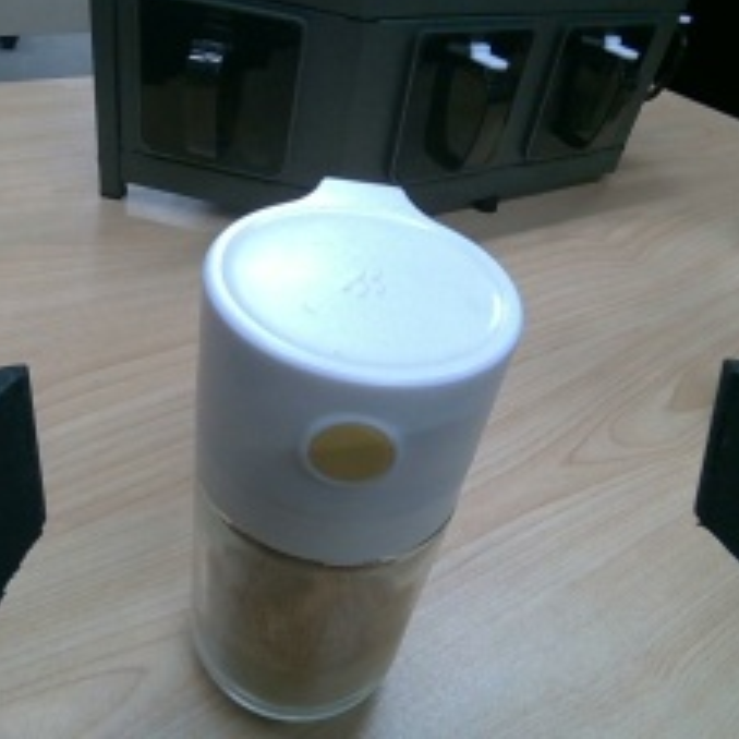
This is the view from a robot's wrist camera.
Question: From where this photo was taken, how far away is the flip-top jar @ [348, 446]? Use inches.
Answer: 6.2 in

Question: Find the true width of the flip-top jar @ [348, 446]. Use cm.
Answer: 7.0 cm

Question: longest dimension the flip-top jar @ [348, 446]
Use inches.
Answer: 6.6 in

